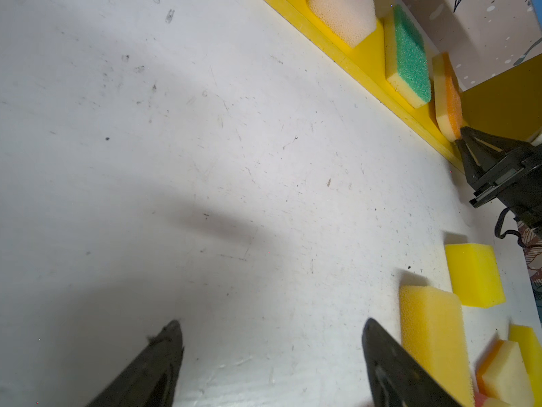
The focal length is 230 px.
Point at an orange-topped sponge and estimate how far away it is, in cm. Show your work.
Location: (445, 81)
Edges: (441, 53), (452, 142)
Span in the image = √((452 - 441)² + (142 - 53)²) = 90 px
True span ≈ 13.4 cm
Distance from the camera = focal length × true span / span in the image = 230 × 13.4 / 90 = 34.2 cm
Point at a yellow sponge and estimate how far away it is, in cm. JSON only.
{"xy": [477, 286], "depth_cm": 27.4}
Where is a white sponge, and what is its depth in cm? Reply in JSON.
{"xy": [348, 16], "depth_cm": 21.7}
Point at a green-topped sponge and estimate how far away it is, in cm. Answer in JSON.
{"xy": [407, 65], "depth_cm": 27.8}
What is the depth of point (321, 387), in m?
0.15
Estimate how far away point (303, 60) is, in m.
0.21
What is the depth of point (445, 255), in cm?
30.1
